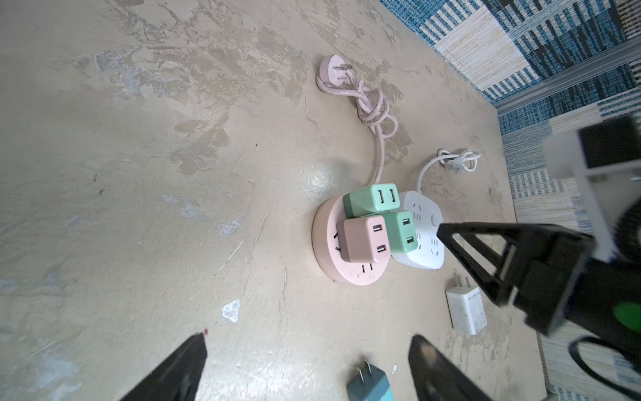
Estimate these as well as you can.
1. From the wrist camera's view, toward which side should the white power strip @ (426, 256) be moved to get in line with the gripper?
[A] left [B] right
A
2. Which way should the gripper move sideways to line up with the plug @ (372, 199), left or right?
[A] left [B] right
B
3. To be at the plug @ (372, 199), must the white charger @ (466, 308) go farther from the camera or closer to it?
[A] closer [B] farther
A
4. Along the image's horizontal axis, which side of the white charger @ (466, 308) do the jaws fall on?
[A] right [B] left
B
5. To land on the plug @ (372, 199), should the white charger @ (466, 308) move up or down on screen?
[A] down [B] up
B
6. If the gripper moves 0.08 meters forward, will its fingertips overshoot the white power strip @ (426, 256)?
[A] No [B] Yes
A
